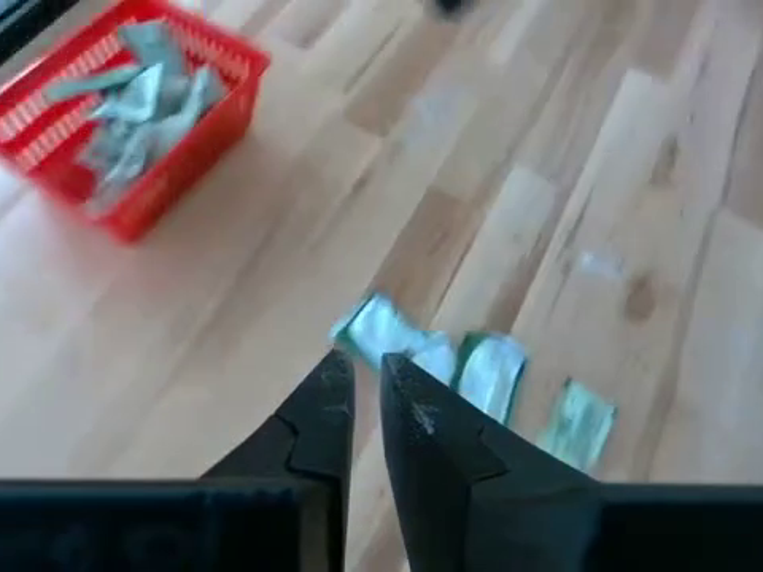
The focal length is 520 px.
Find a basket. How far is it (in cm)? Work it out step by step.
Location: (32, 132)
Edge pixels: (65, 42), (200, 176)
Apparent span = √((200 − 65)² + (176 − 42)²) = 190 px
True span ≈ 11.6 cm
Depth = focal length × true span / apparent span = 520 × 11.6 / 190 = 31.7 cm
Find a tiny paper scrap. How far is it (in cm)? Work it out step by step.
Location: (573, 437)
Edge pixels: (552, 413), (606, 439)
Apparent span = √((606 − 552)² + (439 − 413)²) = 60 px
True span ≈ 3.2 cm
Depth = focal length × true span / apparent span = 520 × 3.2 / 60 = 27.7 cm
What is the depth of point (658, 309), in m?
0.320
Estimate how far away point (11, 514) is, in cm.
3.5
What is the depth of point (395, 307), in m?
0.311
